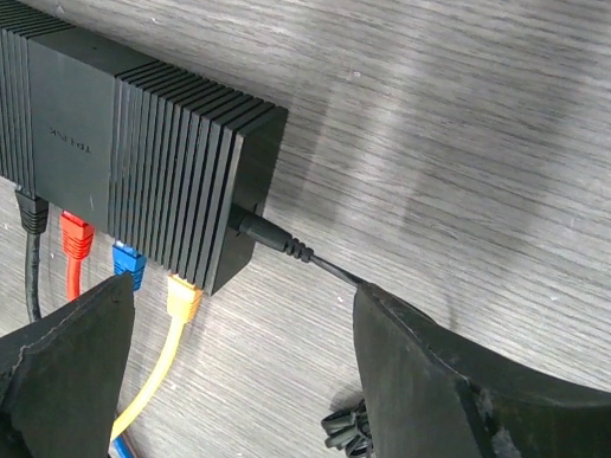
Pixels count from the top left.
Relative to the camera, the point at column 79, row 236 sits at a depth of 214 millimeters.
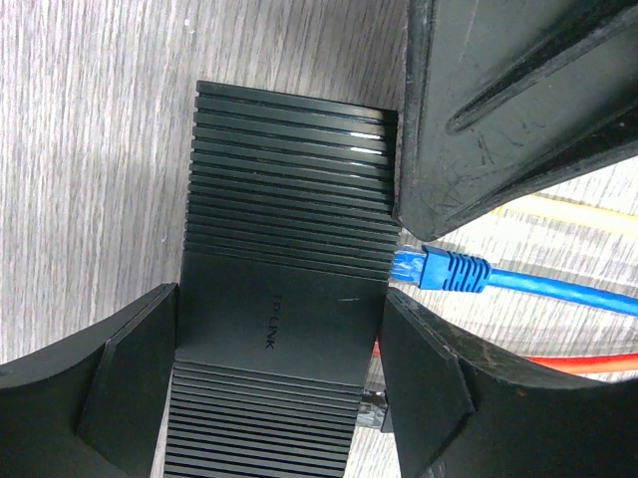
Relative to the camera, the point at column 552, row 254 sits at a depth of 164 millimeters.
